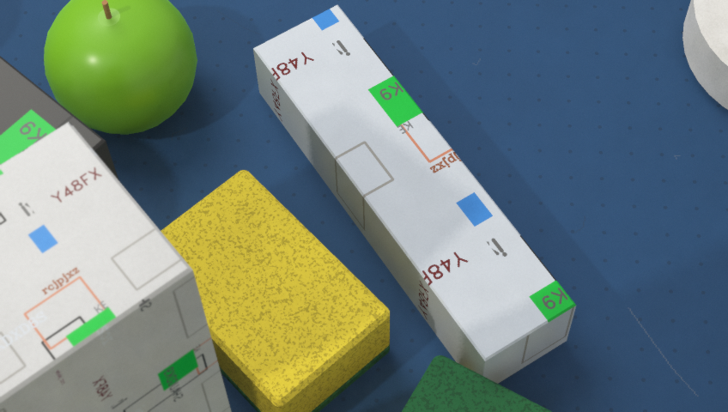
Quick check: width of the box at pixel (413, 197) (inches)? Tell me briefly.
The real width of the box at pixel (413, 197) is roughly 2.1 inches.
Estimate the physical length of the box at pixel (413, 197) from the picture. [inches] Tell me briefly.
The real-world length of the box at pixel (413, 197) comes to approximately 7.2 inches.
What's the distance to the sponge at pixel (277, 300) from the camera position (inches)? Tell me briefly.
Measured from the camera, the sponge at pixel (277, 300) is 21.9 inches away.
